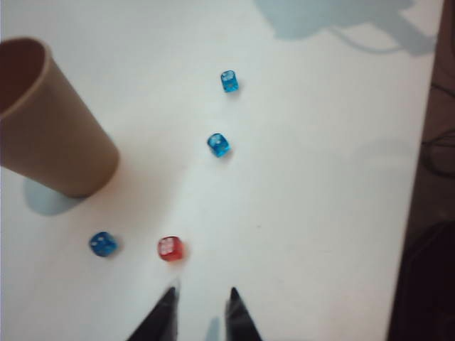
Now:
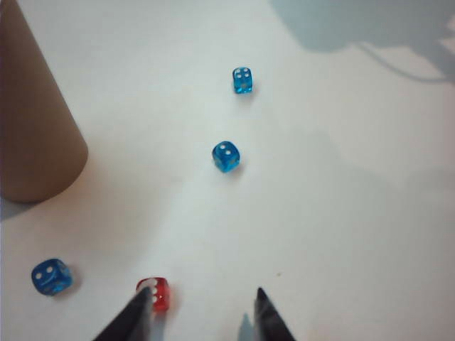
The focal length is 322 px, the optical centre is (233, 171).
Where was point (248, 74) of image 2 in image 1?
[232, 77]
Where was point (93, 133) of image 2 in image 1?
[120, 140]
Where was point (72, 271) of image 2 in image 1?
[117, 240]
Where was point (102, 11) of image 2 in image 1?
[117, 37]
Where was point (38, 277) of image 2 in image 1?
[93, 244]
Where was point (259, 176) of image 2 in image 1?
[244, 156]
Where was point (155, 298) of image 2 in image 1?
[171, 250]
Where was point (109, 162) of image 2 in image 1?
[133, 160]
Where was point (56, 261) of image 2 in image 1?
[105, 233]
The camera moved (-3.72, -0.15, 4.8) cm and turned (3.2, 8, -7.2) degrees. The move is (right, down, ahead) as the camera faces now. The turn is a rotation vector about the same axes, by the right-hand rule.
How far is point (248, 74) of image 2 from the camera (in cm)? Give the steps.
Same point in image 1: (232, 77)
Lens distortion: small
Corrected for the turn = (232, 77) rotated by (-3.2, -8, 7.2) degrees = (198, 93)
Disparity in x = 198 - 248 = -50 px
Pixels from centre = 198 - 233 = -35 px
Depth = (focal length · move right - pixels from centre · move ahead) / disparity = (322 · (-3.72) - (-35) · 4.8) / (-50) = (-1197.84 - (-168)) / (-50) = -1029.84 / (-50) = 20.6 cm
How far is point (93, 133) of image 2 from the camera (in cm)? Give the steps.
Same point in image 1: (120, 140)
Lens distortion: small
Corrected for the turn = (120, 140) rotated by (-3.2, -8, 7.2) degrees = (71, 139)
Disparity in x = 71 - 93 = -22 px
Pixels from centre = 71 - 233 = -162 px
Depth = (focal length · move right - pixels from centre · move ahead) / disparity = (322 · (-3.72) - (-162) · 4.8) / (-22) = (-1197.84 - (-777.6)) / (-22) = -420.24 / (-22) = 19.1 cm
